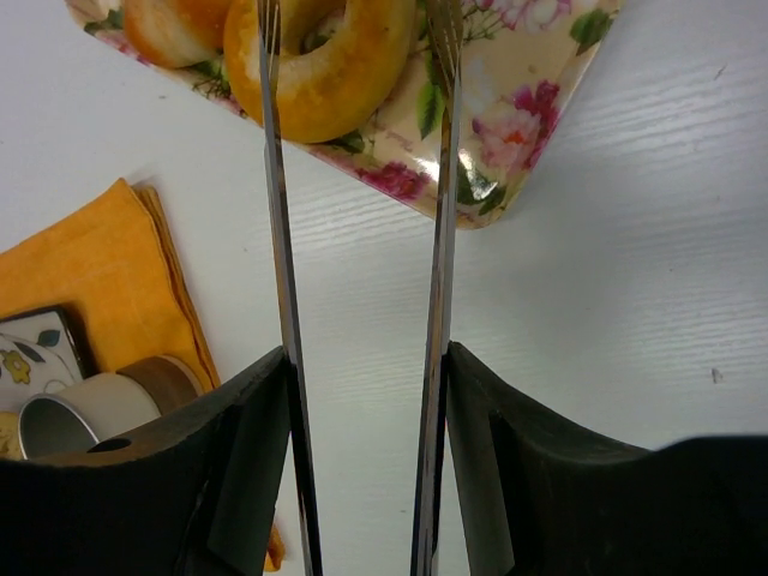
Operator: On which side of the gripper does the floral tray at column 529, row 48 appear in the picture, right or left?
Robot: right
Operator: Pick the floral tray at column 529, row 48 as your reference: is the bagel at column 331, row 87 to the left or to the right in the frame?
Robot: left
